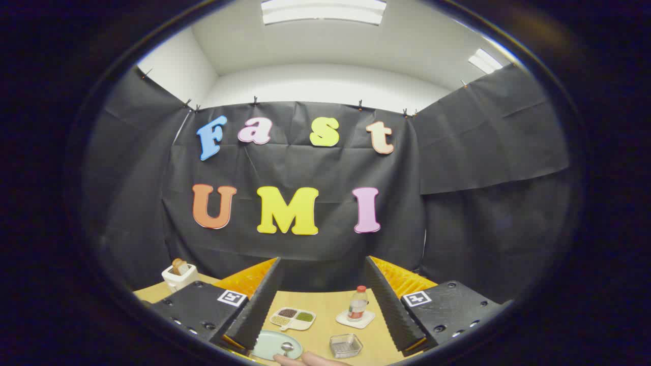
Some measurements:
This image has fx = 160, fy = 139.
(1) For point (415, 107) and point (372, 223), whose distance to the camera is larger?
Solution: Point (415, 107)
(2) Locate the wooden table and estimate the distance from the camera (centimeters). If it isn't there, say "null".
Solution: (325, 305), 56 centimeters
